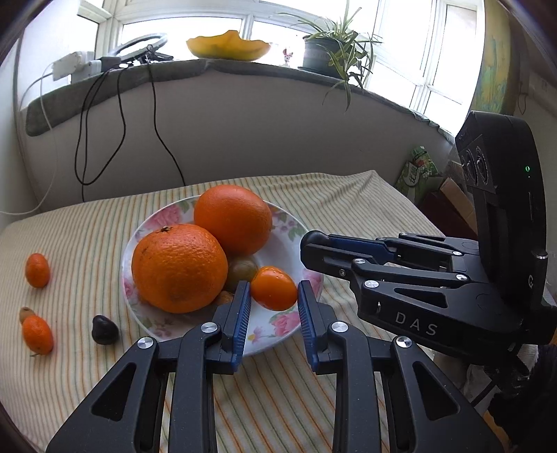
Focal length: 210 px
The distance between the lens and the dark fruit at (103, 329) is 11.4 centimeters.
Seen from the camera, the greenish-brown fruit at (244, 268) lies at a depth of 16.7 centimeters.
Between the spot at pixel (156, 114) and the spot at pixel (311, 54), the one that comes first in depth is the spot at pixel (156, 114).
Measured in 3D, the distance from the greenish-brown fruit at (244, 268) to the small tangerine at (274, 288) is 6.1 centimeters.
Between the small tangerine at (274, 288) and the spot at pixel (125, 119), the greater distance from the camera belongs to the spot at pixel (125, 119).
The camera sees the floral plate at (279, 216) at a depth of 22.7 centimeters.
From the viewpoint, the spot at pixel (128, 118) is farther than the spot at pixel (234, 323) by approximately 20.2 centimeters.
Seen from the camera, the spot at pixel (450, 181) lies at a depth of 55.1 centimeters.
